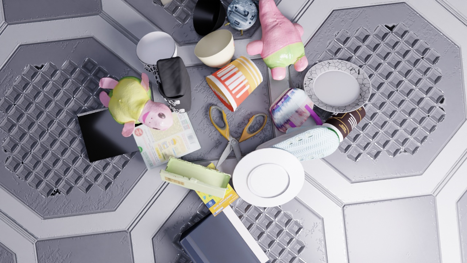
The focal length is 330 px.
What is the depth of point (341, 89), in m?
0.96
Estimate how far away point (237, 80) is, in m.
0.89
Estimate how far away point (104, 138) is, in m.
0.99
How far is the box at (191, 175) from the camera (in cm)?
94.2
